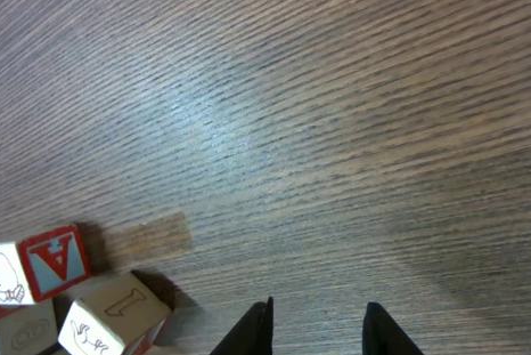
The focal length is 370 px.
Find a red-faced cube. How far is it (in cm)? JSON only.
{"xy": [33, 266], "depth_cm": 16.3}
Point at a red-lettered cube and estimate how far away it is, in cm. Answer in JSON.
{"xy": [117, 316], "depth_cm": 15.6}
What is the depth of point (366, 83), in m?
0.12
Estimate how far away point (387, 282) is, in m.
0.14
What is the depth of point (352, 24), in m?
0.12
